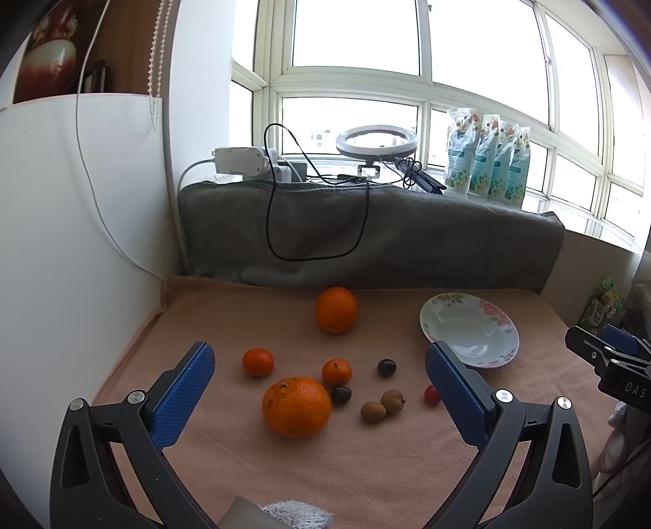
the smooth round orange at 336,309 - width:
6.5 centimeters
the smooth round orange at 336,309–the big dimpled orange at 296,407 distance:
16.7 centimeters
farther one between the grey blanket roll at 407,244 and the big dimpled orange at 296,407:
The grey blanket roll
